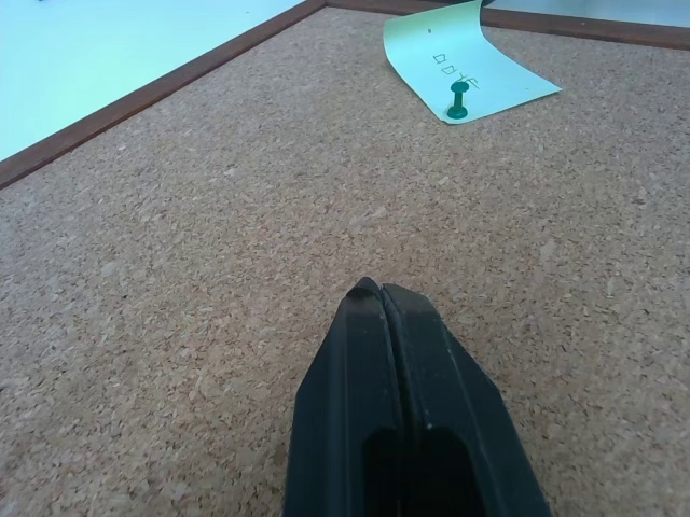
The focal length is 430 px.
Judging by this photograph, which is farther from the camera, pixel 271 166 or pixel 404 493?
pixel 271 166

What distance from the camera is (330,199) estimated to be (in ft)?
0.451

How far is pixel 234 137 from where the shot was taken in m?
0.171

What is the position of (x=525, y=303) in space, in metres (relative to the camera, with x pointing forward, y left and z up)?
(0.104, -0.045, -0.009)

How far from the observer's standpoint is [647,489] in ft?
0.251

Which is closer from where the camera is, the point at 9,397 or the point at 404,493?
the point at 404,493

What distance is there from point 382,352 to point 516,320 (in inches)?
1.74

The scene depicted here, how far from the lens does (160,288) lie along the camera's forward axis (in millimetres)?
121

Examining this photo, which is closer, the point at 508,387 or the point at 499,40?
the point at 508,387

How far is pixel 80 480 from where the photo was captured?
8.8 cm

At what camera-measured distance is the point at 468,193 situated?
0.132 meters

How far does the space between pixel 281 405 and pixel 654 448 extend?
2.97 inches

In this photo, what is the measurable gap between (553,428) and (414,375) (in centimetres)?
3.9

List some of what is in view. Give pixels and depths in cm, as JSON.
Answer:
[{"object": "green pushpin", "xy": [458, 99], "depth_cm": 16.2}]

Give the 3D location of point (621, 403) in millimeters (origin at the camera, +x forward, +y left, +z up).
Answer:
(86, -58, -28)

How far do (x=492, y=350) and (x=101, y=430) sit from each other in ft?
0.298

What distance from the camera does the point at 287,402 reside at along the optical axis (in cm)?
9.4

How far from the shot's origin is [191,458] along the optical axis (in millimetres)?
88
